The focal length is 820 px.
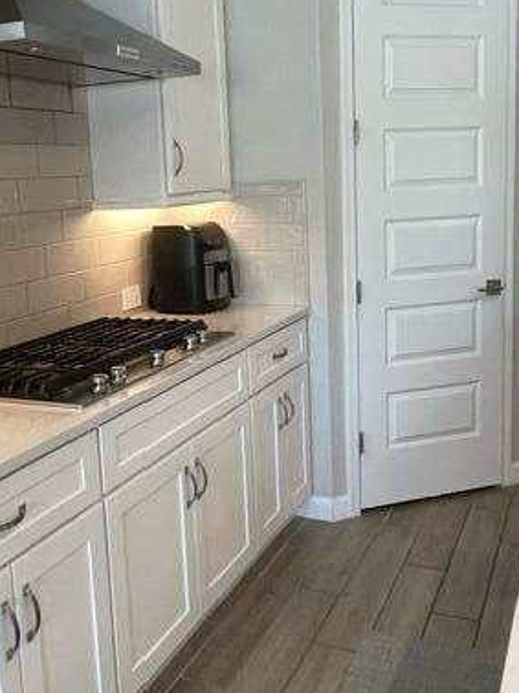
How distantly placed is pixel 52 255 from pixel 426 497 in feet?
6.41

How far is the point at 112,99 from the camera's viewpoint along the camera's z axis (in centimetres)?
286

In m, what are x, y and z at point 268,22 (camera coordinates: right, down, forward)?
(0.04, -1.27, 3.17)

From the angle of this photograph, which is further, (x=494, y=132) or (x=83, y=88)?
(x=494, y=132)

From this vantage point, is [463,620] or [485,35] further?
[485,35]

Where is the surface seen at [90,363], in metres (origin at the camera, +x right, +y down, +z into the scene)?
(-0.46, 0.05, 2.20)

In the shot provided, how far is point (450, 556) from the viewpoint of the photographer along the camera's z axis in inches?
125

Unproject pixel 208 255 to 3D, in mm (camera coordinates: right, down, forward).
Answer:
(-199, -352, 3150)

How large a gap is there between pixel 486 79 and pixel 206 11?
3.93 feet

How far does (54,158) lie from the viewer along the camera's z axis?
273 cm

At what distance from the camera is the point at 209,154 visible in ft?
10.2

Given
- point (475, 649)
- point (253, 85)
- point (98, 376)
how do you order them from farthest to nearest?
point (253, 85) > point (475, 649) > point (98, 376)

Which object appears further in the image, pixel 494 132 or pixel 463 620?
pixel 494 132

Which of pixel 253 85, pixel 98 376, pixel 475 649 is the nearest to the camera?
pixel 98 376

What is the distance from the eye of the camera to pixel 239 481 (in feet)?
9.05

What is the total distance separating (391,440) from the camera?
3.54m

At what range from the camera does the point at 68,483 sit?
1857mm

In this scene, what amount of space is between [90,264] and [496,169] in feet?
5.71

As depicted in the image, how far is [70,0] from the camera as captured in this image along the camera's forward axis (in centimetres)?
222

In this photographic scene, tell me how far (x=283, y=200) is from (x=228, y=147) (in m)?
0.31

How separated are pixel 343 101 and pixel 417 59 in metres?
0.35

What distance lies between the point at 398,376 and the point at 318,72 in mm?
1288

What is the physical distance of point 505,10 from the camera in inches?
132
